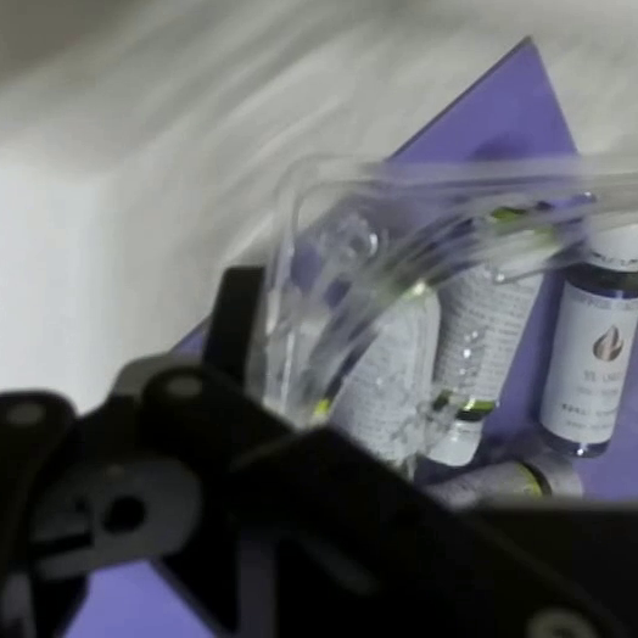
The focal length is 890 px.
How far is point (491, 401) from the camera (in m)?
0.260
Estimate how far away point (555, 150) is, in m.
0.278
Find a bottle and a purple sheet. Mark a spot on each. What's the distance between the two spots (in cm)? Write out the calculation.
Bottle: pixel (600, 289), depth ≈ 28.2 cm
Purple sheet: pixel (503, 122), depth ≈ 26.3 cm
Gap in the image plane ≈ 6.1 cm
Depth gap = 28.2 - 26.3 = 1.9 cm
Total distance = √(gap in the image plane² + depth gap²) = √(6.1² + 1.9²) = 6.4 cm
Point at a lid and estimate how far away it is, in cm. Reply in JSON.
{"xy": [454, 451], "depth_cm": 26.1}
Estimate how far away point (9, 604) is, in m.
0.080
